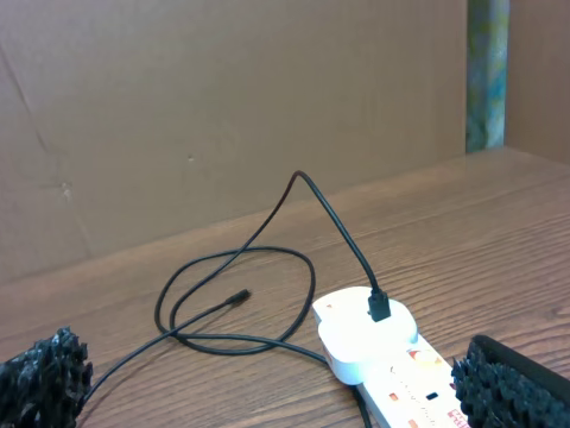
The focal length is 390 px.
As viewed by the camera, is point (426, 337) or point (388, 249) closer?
point (426, 337)

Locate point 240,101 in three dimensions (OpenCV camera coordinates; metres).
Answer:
(-0.066, -0.167, 0.571)

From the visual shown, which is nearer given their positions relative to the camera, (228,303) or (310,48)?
(228,303)

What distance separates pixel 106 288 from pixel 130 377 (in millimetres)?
190

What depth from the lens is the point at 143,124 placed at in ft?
1.819

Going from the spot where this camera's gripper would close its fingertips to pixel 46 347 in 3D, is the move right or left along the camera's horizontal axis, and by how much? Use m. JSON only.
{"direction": "left", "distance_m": 0.048}

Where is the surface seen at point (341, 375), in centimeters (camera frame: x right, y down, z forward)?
(4.0, 11.4, 27.4)

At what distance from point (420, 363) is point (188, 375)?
0.201 meters

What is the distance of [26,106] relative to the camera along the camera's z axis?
20.31 inches

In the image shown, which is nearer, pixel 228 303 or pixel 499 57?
pixel 228 303

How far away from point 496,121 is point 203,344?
0.616 m

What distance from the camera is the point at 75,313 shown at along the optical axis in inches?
18.61

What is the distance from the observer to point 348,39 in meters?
0.570

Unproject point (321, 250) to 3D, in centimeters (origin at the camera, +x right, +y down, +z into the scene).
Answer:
(4.6, 4.6, 49.0)

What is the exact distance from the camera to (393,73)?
1.977ft

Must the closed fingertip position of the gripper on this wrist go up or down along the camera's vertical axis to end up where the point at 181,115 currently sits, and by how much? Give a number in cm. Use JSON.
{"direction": "up", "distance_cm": 17.8}

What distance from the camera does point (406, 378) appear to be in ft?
0.871

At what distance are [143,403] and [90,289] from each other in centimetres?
24.5

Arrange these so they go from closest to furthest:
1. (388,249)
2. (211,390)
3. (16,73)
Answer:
1. (211,390)
2. (388,249)
3. (16,73)

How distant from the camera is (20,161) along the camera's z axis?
53.8 cm

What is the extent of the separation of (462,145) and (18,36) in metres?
0.691

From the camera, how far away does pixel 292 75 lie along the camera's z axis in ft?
1.878

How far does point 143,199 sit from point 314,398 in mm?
416

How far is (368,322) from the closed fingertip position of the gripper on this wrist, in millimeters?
199

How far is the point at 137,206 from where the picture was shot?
595mm

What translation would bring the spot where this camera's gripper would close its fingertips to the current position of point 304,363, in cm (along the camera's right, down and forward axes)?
(1.8, 9.4, 23.7)

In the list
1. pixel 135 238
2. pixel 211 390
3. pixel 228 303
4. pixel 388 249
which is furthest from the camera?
pixel 135 238
